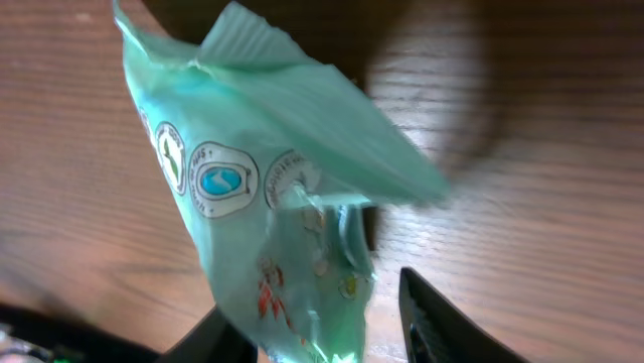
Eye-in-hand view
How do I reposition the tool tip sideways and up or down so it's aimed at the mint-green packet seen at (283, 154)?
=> left 5 mm / up 53 mm
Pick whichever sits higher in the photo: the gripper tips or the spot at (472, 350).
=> the gripper tips
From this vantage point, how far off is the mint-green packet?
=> around 54 mm
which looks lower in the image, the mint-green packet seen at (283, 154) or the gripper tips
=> the gripper tips
